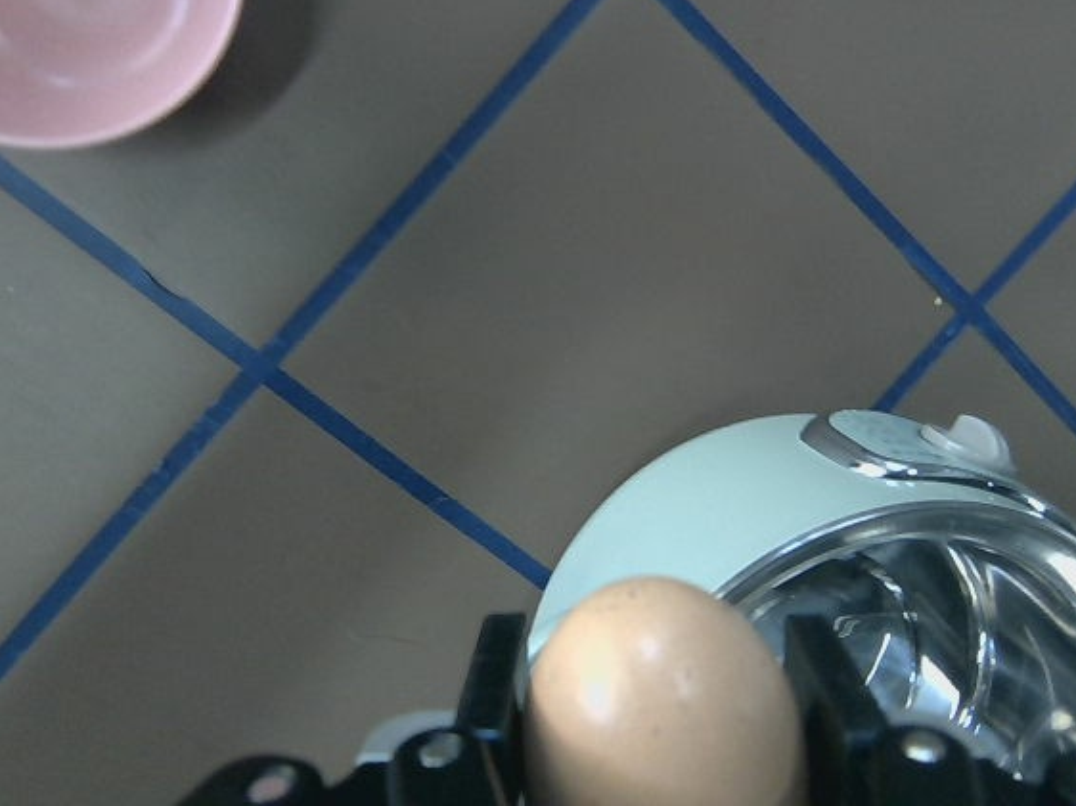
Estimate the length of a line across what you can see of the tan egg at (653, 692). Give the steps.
Real size ≈ 4.2 cm
Edge pixels: (529, 692), (791, 692)
Size in pixels = 791 - 529 = 262 px
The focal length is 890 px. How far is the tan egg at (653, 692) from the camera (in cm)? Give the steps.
Distance = focal length × real size / size in pixels = 890 × 4.2 / 262 = 14.3 cm
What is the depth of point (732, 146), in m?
0.41
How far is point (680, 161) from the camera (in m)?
0.40
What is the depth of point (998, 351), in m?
0.45
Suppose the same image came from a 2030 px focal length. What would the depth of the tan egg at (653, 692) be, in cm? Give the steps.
Distance = focal length × real size / size in pixels = 2030 × 4.2 / 262 = 32.5 cm
